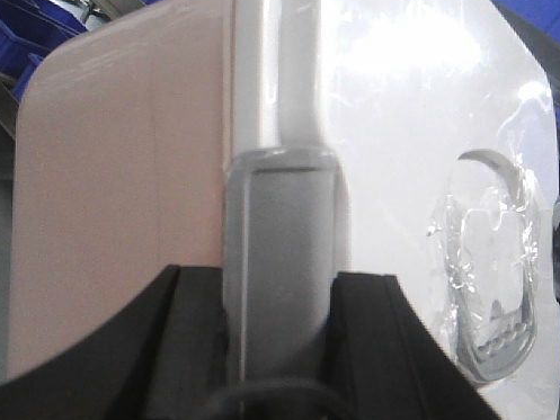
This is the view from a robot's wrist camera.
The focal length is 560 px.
how far away is the grey latch located at (282, 240) from the large pinkish-white plastic bin located at (125, 172)
(in centimetres) Format: JSON
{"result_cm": 6.9}
Estimate depth: the flat white lid located at (416, 106). (in centimetres) Format: JSON
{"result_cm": 16.1}
Okay, the spot at pixel (458, 83) versus the large pinkish-white plastic bin located at (125, 172): which one's closer to the camera? Format: JSON
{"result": "large pinkish-white plastic bin located at (125, 172)"}
How far is the grey latch located at (282, 240) from where the picture was taken in centimetres? Format: JSON
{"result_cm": 10.6}
